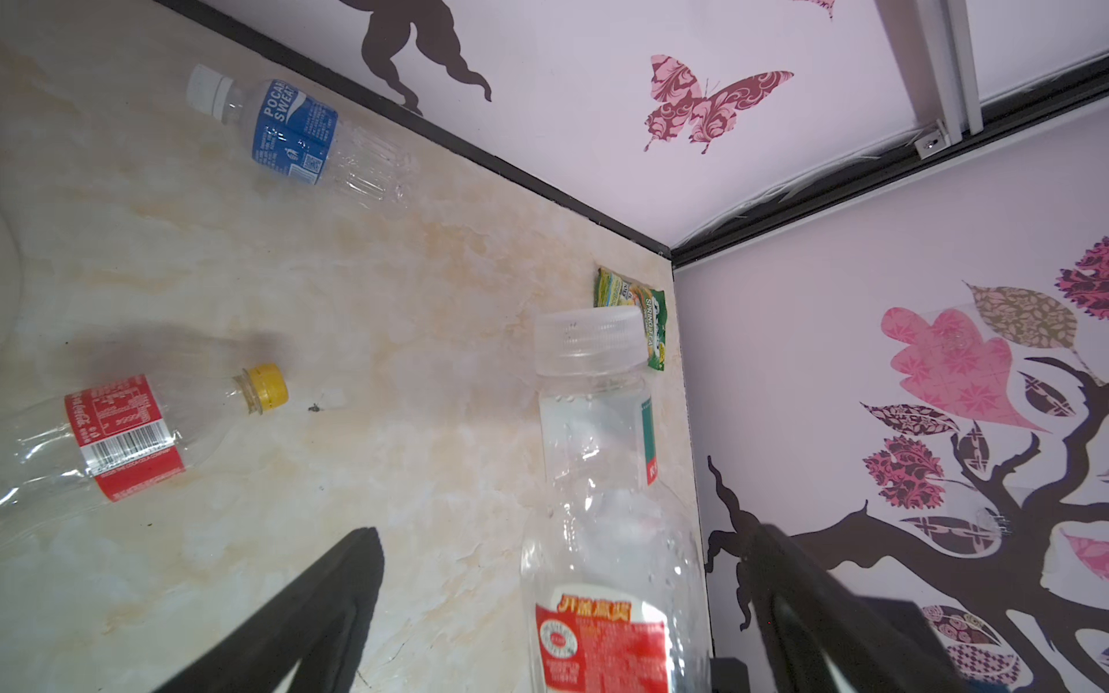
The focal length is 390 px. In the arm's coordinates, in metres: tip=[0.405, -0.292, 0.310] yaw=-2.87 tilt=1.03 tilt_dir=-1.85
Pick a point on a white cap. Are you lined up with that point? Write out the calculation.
White cap: at (209, 85)
Spot straight below the gripper: (307, 505)
Gap right in the picture ≈ -0.125 m
Gap up in the picture ≈ 0.274 m
Picture right, in the arm's axes = (cos(yaw), sin(yaw)) = (cos(-2.87), sin(-2.87)) = (-0.963, -0.268)
Picture up, in the arm's axes = (-sin(yaw), cos(yaw)) = (0.268, -0.963)
Move = gap right × picture right + gap up × picture up = -0.125 × (-0.963, -0.268) + 0.274 × (0.268, -0.963) = (0.194, -0.230) m
Target = tip + move = (0.405, -0.292) + (0.194, -0.230) = (0.599, -0.522) m
Distance to move = √(0.194² + (-0.230)²) = 0.301 m
Lined up (within 0.02 m)? 0.301 ≥ 0.02, so no
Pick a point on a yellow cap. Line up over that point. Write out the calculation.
Yellow cap: at (267, 379)
Spot straight below the gripper: (307, 505)
Gap right in the picture ≈ -0.048 m
Gap up in the picture ≈ 0.078 m
Picture right, in the arm's axes = (cos(yaw), sin(yaw)) = (cos(-2.87), sin(-2.87)) = (-0.963, -0.268)
Picture up, in the arm's axes = (-sin(yaw), cos(yaw)) = (0.268, -0.963)
Move = gap right × picture right + gap up × picture up = -0.048 × (-0.963, -0.268) + 0.078 × (0.268, -0.963) = (0.067, -0.062) m
Target = tip + move = (0.405, -0.292) + (0.067, -0.062) = (0.472, -0.354) m
Distance to move = √(0.067² + (-0.062)²) = 0.091 m
Lined up before the move (within 0.02 m)? 0.091 ≥ 0.02, so no
